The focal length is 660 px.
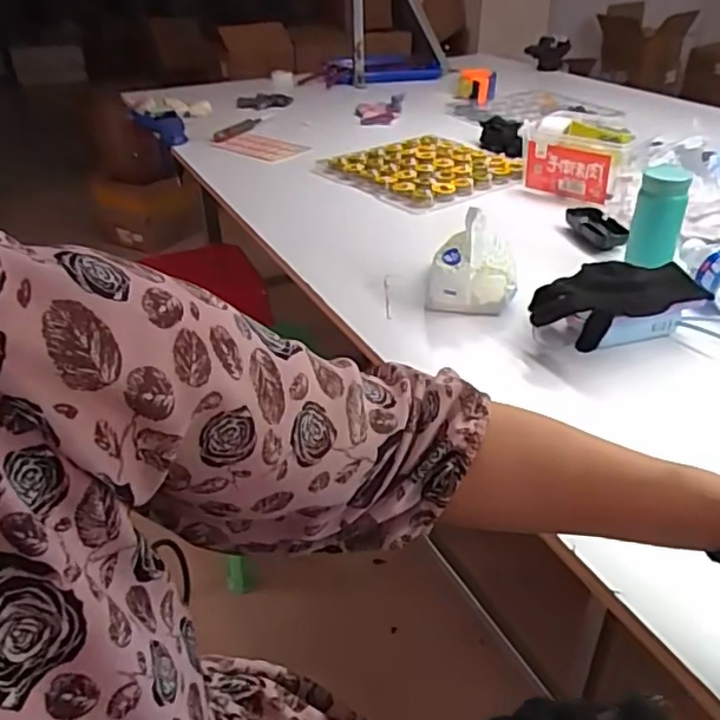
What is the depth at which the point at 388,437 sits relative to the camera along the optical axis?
1.116 feet

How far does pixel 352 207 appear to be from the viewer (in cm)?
115.9

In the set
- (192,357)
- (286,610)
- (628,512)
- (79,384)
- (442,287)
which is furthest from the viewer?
(286,610)

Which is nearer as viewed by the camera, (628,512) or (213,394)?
(213,394)

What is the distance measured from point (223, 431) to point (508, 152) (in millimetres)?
1132

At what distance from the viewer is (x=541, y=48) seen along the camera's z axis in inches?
79.43

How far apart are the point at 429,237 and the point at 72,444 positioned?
0.900 metres

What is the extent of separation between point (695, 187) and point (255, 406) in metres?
0.836

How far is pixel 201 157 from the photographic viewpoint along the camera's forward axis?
1380 mm

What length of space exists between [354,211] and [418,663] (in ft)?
2.769

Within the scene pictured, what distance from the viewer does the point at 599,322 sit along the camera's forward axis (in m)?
0.662

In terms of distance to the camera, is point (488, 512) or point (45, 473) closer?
point (45, 473)

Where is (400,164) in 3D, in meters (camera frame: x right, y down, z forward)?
(0.073, -0.351, 1.188)

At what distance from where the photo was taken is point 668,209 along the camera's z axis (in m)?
0.791

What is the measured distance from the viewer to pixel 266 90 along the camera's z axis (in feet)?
5.857

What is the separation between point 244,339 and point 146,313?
4.9 centimetres

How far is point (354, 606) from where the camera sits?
1343mm

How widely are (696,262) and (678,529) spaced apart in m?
0.568

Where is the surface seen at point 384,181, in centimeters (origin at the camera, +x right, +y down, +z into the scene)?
(4.1, -30.5, 112.7)

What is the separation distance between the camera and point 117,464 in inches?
9.39

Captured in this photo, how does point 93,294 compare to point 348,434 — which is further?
point 348,434

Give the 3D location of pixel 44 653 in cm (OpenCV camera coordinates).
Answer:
(-11.0, 10.2, 23.1)

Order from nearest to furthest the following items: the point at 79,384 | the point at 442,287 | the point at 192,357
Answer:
the point at 79,384, the point at 192,357, the point at 442,287
